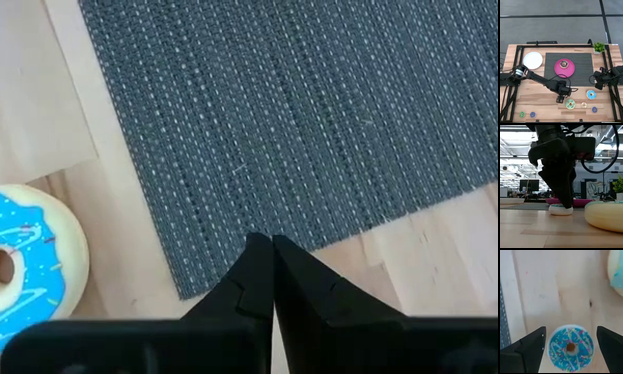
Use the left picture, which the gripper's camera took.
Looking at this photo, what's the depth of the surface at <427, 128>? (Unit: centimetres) about 20.2 centimetres
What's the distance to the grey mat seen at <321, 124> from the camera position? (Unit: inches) about 7.8 inches
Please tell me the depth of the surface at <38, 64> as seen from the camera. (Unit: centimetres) about 18.9 centimetres
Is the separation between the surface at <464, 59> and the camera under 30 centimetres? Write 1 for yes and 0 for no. 1
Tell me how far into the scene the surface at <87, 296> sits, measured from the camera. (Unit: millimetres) about 183 millimetres
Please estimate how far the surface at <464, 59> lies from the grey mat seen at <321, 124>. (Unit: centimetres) about 9.7 centimetres
